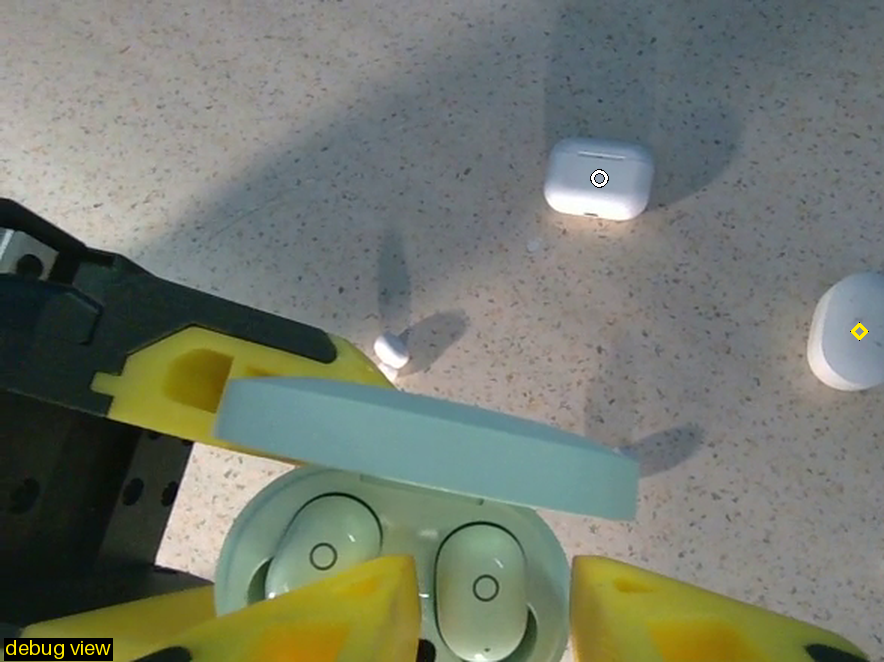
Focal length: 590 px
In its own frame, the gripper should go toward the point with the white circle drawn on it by 6.1 centimeters right and 2.2 centimeters up.
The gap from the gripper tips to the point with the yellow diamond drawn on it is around 27.0 centimeters.
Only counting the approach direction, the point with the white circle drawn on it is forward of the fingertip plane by 27.0 centimeters.
